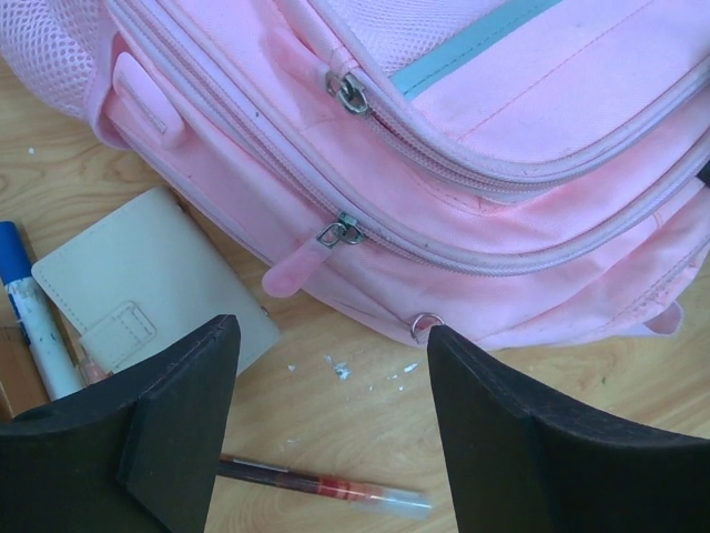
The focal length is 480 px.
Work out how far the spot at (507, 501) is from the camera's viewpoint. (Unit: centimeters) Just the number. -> 8
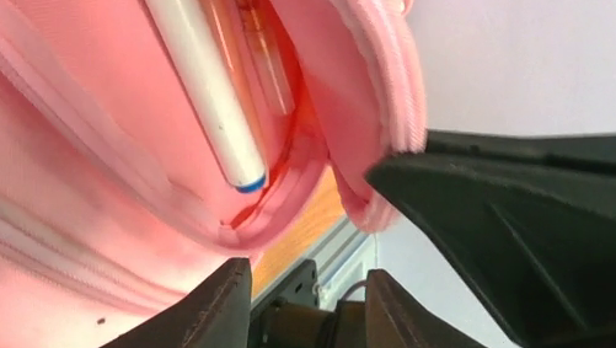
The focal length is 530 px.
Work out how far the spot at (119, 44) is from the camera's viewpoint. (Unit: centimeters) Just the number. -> 14
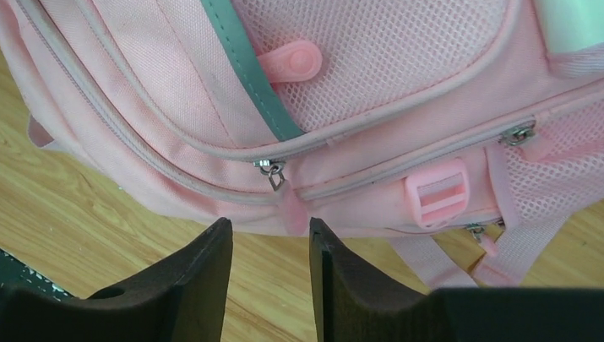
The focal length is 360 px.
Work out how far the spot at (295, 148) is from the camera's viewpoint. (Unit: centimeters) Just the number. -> 14
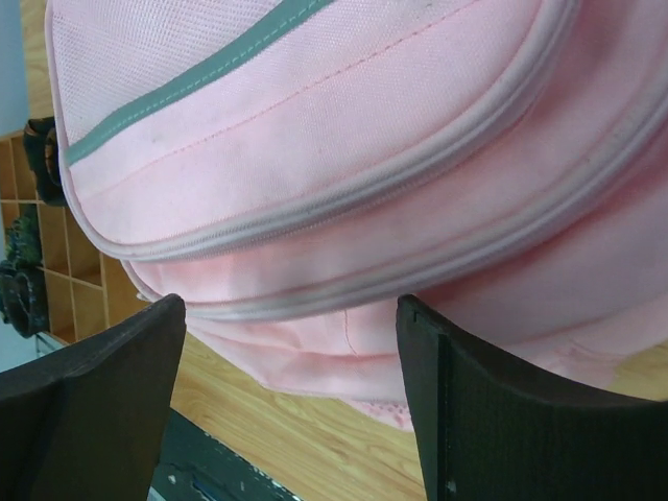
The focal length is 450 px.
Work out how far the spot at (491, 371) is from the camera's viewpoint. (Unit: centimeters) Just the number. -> 8
